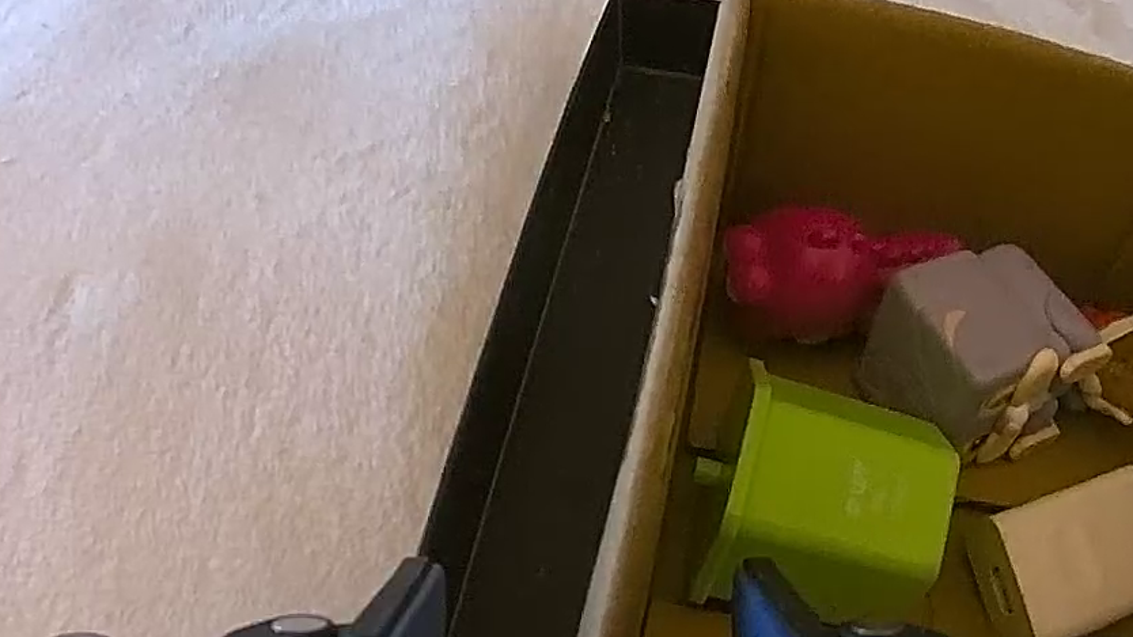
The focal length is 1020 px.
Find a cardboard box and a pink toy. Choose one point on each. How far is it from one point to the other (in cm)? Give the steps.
Cardboard box: pixel (1010, 87), depth ≈ 21.7 cm
Pink toy: pixel (807, 272), depth ≈ 23.5 cm
Difference across the image ≈ 6.3 cm
Depth difference = 23.5 − 21.7 = 1.8 cm
Straight-line distance = √(difference across the image² + depth difference²) = √(6.3² + 1.8²) = 6.6 cm
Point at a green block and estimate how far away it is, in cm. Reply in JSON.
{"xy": [826, 496], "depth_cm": 18.9}
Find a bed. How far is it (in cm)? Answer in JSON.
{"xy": [57, 87], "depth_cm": 35.4}
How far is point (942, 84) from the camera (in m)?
0.221
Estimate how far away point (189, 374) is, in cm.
26.6
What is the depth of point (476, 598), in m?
0.225
